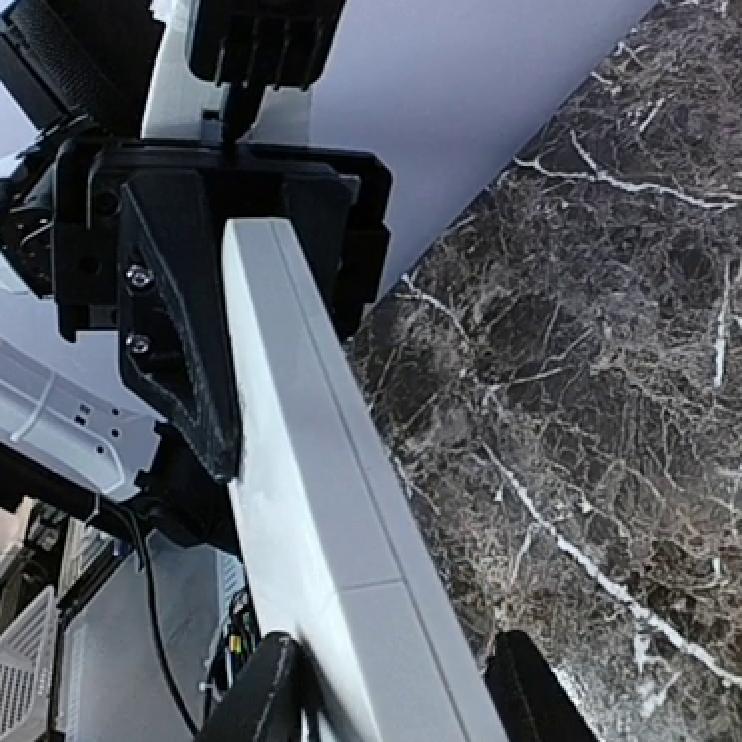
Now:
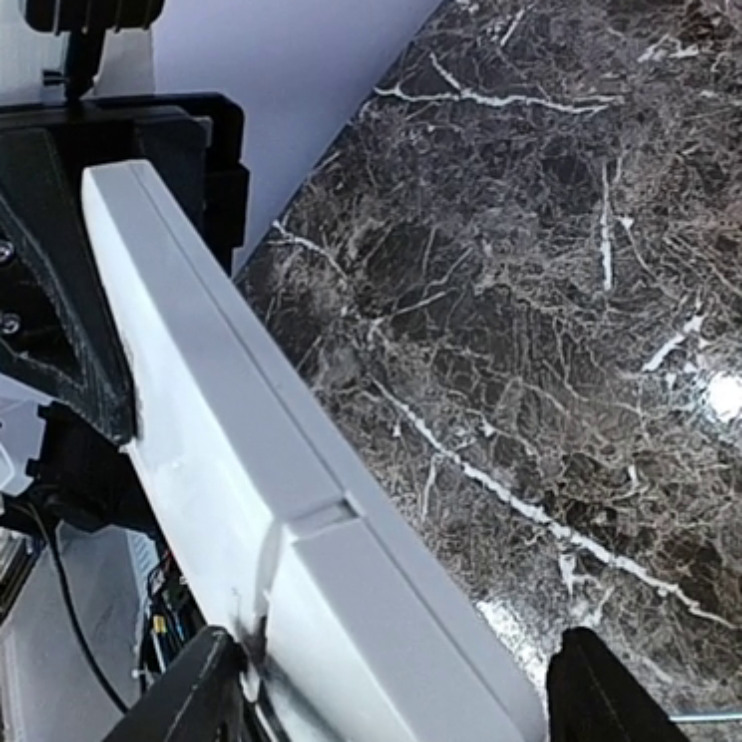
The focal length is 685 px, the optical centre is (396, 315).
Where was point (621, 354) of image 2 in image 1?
[722, 450]
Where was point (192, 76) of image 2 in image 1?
[339, 126]
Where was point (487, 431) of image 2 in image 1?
[585, 508]
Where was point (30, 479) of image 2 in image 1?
[138, 489]
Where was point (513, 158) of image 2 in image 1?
[642, 245]
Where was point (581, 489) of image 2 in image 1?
[666, 575]
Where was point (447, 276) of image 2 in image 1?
[566, 353]
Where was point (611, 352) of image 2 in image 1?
[713, 447]
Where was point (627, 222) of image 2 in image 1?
out of view
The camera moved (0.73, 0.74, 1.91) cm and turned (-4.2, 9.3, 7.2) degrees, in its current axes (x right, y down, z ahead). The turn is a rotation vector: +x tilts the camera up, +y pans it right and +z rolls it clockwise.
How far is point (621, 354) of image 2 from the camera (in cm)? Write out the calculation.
Match in image 1: (722, 450)
Lens distortion: too large to triangulate
Depth by eye ≈ 33.6 cm
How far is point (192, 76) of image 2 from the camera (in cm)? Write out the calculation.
Match in image 1: (339, 126)
Lens distortion: too large to triangulate
Depth by eye ≈ 59.8 cm
